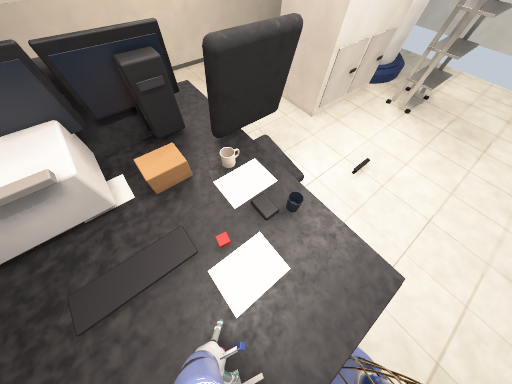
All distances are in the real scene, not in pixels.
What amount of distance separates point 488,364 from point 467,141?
246.2 cm

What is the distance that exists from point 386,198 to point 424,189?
474 millimetres

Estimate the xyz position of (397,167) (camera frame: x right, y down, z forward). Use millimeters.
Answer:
(1620, -280, 2101)

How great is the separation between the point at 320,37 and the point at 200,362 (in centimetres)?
260.8

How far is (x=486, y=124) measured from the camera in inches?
101.93

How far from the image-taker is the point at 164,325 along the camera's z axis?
63.8 centimetres

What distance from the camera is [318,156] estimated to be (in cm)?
214.9

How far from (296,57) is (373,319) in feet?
8.663

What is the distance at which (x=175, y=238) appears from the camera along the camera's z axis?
0.783 m

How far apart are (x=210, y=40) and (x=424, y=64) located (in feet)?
15.939

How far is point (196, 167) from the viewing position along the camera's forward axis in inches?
39.92

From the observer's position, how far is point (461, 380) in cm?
116.3

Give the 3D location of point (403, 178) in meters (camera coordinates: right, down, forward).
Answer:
(1.622, -0.148, 2.018)

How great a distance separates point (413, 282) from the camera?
1459 millimetres

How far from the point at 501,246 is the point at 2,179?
325.3 centimetres

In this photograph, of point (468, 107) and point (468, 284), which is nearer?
point (468, 284)

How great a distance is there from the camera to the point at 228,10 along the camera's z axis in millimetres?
2988

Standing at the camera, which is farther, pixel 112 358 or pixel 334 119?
pixel 334 119

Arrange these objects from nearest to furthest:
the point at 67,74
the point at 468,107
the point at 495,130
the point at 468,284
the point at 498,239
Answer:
the point at 67,74 → the point at 468,284 → the point at 498,239 → the point at 495,130 → the point at 468,107

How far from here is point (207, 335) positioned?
2.060 ft

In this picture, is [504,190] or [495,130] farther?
[495,130]

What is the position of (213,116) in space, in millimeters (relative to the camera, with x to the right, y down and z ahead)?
(-214, -381, 926)

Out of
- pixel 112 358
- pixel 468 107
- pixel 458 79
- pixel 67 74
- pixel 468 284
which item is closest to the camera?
pixel 112 358
